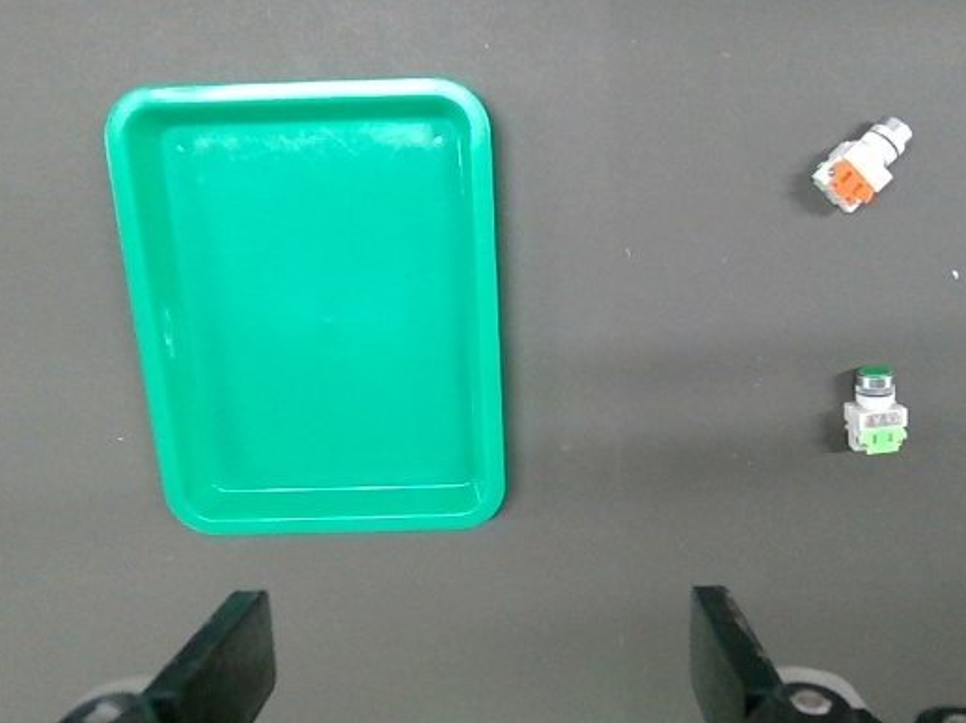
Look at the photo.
How far away from the viewer does the green tray sit in cm? Return JSON. Answer: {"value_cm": 54.5}
the green tray, width
Measure in cm. Return JSON. Answer: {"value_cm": 26.6}
